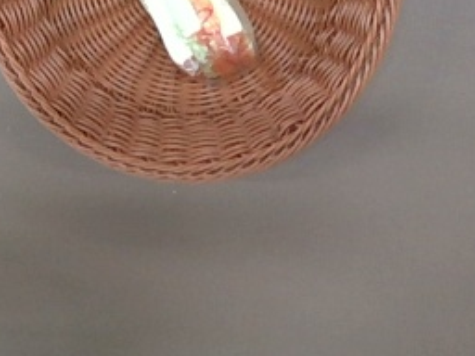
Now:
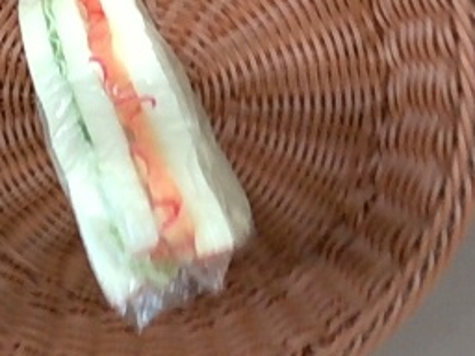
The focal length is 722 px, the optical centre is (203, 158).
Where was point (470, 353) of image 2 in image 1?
[405, 145]
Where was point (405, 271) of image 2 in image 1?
[350, 73]
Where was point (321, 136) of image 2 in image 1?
out of view
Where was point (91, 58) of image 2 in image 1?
out of view
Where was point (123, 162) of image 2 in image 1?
out of view
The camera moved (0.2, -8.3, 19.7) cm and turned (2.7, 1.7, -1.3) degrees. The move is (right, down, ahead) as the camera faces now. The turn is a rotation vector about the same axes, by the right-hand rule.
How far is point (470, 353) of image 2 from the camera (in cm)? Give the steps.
In image 1: (405, 145)
Lens distortion: small
Corrected for the turn = (405, 145) rotated by (-2.7, -1.7, 1.3) degrees = (382, 183)
Disparity in y = 183 − 353 = -170 px
Pixels from centre = 183 − 158 = 25 px
Depth = (focal length × move down − pixels from centre × move ahead) / disparity = (722 × (-8.3) − 25 × 19.7) / (-170) = (-5992.6 − 492.5) / (-170) = -6485.1 / (-170) = 38.1 cm
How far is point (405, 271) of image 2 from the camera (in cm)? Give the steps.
In image 1: (350, 73)
Lens distortion: small
Corrected for the turn = (350, 73) rotated by (-2.7, -1.7, 1.3) degrees = (329, 111)
Disparity in y = 111 − 271 = -160 px
Pixels from centre = 111 − 158 = -47 px
Depth = (focal length × move down − pixels from centre × move ahead) / disparity = (722 × (-8.3) − (-47) × 19.7) / (-160) = (-5992.6 − (-925.9)) / (-160) = -5066.7 / (-160) = 31.7 cm
